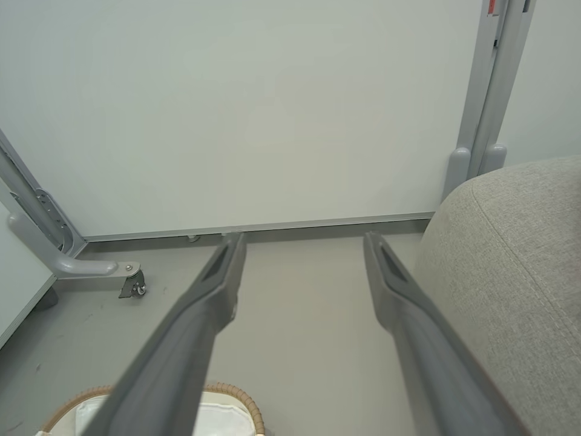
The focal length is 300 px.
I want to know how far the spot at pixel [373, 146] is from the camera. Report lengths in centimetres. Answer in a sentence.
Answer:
Seen from the camera, the spot at pixel [373, 146] lies at a depth of 59 centimetres.
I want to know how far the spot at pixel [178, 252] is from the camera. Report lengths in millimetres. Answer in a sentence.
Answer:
The z-distance from the camera to the spot at pixel [178, 252] is 818 millimetres.
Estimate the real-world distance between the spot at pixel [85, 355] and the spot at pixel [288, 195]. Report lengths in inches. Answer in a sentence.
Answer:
Measured in 3D, the distance from the spot at pixel [85, 355] to the spot at pixel [288, 195] is 21 inches.
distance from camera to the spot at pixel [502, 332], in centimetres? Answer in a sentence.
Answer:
From the viewpoint of this photo, the spot at pixel [502, 332] is 23 centimetres away.
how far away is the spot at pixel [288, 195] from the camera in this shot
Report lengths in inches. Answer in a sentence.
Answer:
The distance from the camera to the spot at pixel [288, 195] is 27 inches.
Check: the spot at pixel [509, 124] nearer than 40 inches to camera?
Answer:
Yes.
